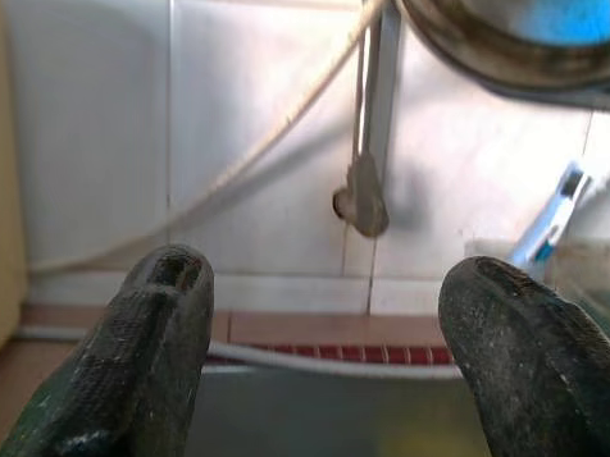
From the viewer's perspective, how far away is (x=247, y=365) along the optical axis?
1.346 ft

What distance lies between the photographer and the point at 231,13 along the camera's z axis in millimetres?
423

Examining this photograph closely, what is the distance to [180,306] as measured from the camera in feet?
0.24

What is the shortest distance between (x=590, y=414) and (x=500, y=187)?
46.0 centimetres

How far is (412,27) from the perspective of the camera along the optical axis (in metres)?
0.44

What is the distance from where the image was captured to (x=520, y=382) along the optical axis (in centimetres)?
7.5

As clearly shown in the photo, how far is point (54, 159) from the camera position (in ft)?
1.41

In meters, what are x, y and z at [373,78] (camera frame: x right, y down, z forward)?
(0.055, -0.121, 0.419)

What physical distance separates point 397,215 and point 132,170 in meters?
0.24

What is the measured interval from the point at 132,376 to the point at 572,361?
0.181 feet

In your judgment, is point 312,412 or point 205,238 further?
point 205,238

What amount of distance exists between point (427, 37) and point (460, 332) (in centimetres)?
38.5

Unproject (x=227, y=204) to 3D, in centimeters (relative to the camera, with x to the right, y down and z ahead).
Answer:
(-7.0, -2.2, 46.1)

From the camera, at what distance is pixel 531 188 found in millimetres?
496

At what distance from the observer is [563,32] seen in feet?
1.26

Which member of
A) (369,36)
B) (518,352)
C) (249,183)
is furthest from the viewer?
(249,183)

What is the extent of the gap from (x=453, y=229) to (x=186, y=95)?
0.27 meters

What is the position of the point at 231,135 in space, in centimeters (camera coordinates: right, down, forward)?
(-6.4, -8.1, 44.6)

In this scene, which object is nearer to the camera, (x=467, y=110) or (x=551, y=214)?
(x=551, y=214)

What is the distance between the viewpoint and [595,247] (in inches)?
19.35

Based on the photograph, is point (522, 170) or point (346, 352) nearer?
point (346, 352)

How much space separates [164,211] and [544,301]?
1.343ft

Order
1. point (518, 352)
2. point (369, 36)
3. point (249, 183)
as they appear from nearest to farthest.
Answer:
point (518, 352) < point (369, 36) < point (249, 183)
